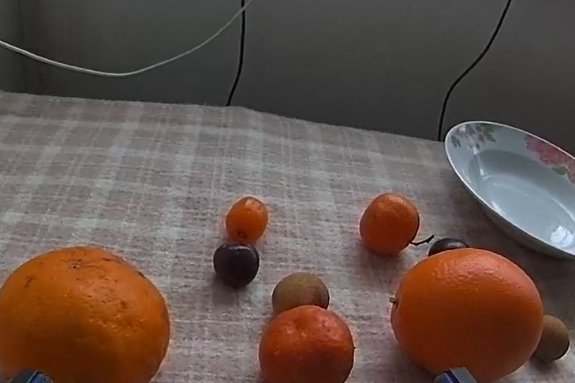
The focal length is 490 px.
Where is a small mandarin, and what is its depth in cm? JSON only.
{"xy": [306, 351], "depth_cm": 18.9}
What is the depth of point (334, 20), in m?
0.47
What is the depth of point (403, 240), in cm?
27.2
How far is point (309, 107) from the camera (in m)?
0.53
